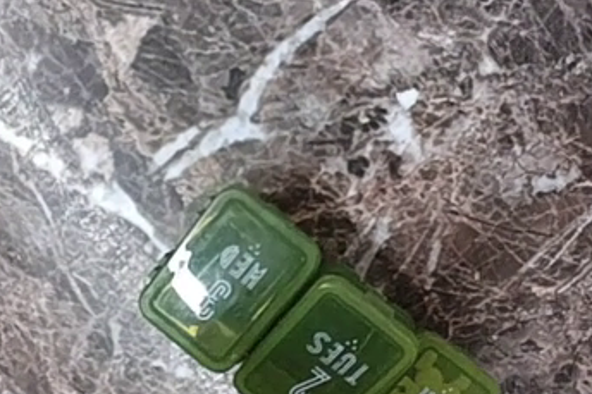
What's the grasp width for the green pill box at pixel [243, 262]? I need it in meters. 0.028 m
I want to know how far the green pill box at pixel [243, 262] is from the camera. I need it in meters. 0.133 m
